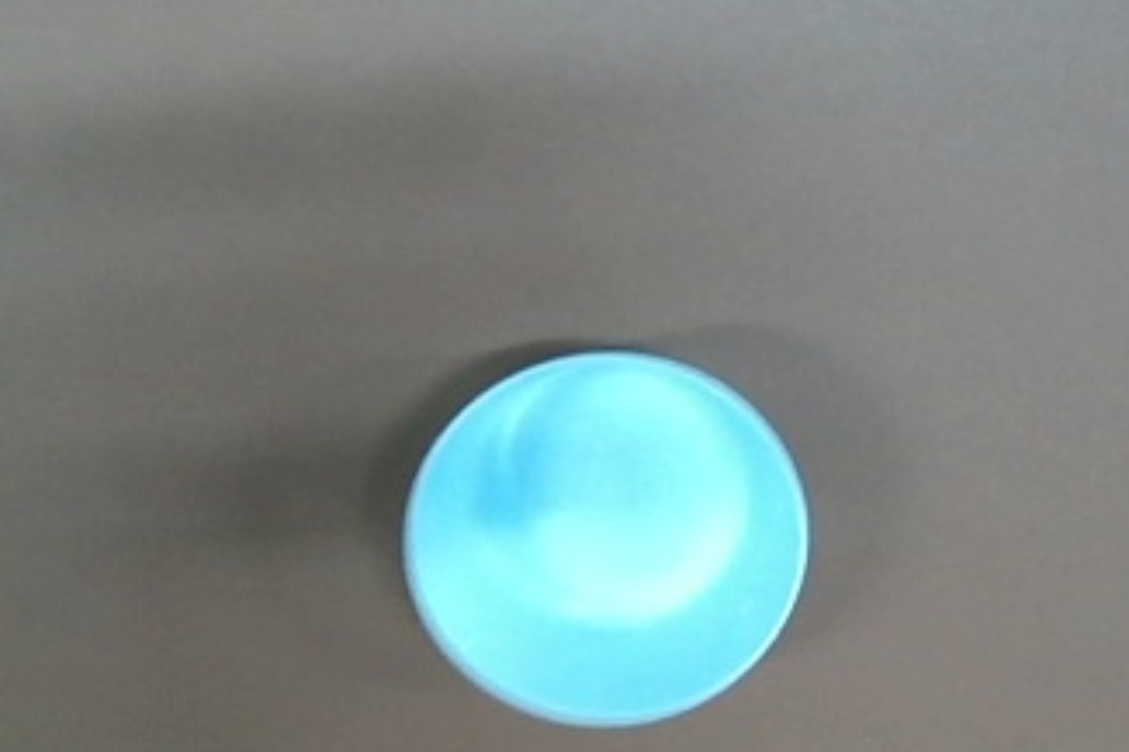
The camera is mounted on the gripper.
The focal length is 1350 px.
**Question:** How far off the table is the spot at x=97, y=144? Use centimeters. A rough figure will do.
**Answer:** around 0 cm

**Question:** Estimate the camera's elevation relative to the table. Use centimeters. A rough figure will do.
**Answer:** around 42 cm

